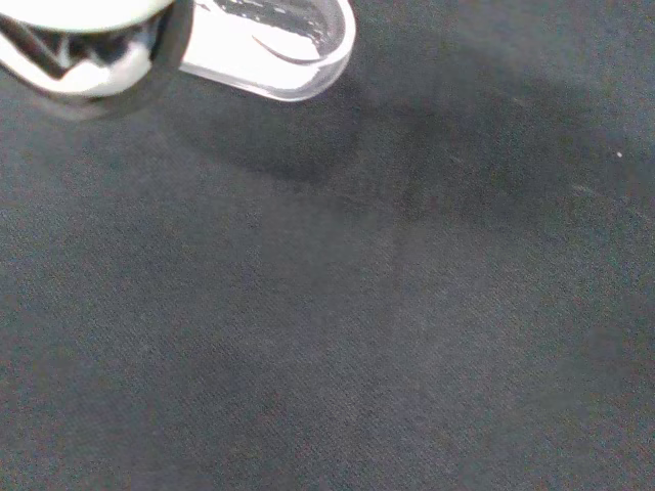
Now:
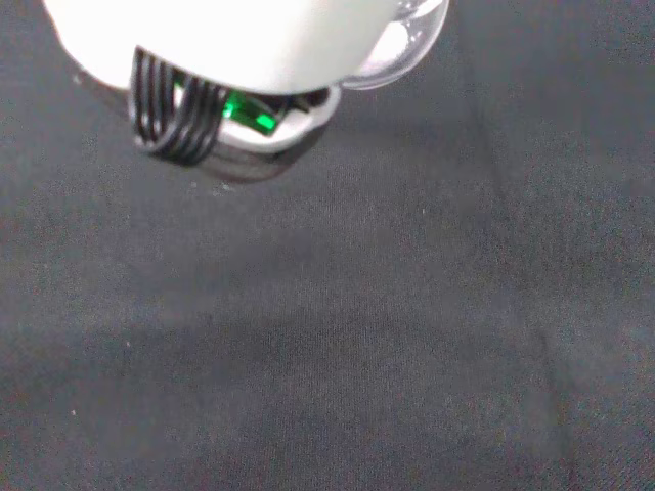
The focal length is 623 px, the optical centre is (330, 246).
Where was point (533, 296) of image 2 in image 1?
[449, 49]
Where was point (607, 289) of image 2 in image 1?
[520, 62]
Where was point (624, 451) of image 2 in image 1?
[467, 192]
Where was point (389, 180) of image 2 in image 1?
out of view
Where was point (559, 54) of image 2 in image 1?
out of view
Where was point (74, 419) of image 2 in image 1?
out of view
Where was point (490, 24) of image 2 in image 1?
out of view
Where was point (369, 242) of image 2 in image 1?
out of view
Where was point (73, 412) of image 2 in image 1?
out of view
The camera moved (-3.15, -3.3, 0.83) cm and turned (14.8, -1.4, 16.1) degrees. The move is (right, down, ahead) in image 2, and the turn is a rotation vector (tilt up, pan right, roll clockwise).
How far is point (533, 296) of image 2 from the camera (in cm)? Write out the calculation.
Same point in image 1: (449, 49)
Lens distortion: small
Corrected for the turn = (449, 49) rotated by (-14.8, 1.4, -16.1) degrees = (423, 188)
Disparity in x = 423 - 533 = -110 px
Pixels from centre = 423 - 330 = 93 px
Depth = (focal length * move right - pixels from centre * move ahead) / disparity = (623 * (-3.15) - 93 * 0.83) / (-110) = (-1962.45 - 77.19) / (-110) = -2039.64 / (-110) = 18.5 cm
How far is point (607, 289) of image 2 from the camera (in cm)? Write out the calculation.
Same point in image 1: (520, 62)
Lens distortion: small
Corrected for the turn = (520, 62) rotated by (-14.8, 1.4, -16.1) degrees = (492, 180)
Disparity in x = 492 - 607 = -115 px
Pixels from centre = 492 - 330 = 162 px
Depth = (focal length * move right - pixels from centre * move ahead) / disparity = (623 * (-3.15) - 162 * 0.83) / (-115) = (-1962.45 - 134.46) / (-115) = -2096.91 / (-115) = 18.2 cm
